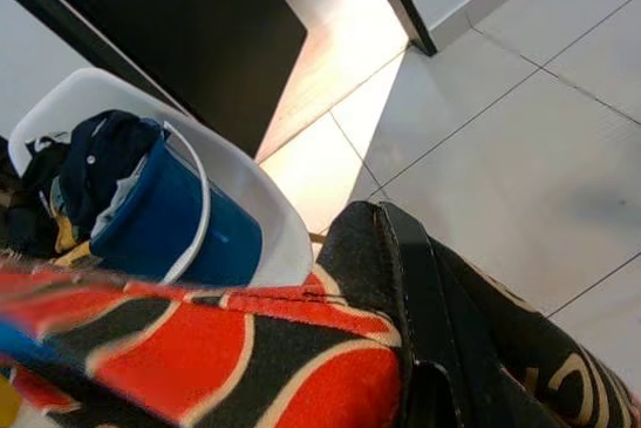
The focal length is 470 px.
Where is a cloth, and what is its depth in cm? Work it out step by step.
Location: (110, 141)
Edges: (66, 204), (130, 113)
Span in the image = sqrt((130 - 66)^2 + (204 - 113)^2) = 111 px
True span ≈ 16.9 cm
Distance = focal length * true span / span in the image = 470 * 16.9 / 111 = 71.6 cm
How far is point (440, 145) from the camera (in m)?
1.191
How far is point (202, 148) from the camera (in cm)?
89.7
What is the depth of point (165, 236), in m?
0.707
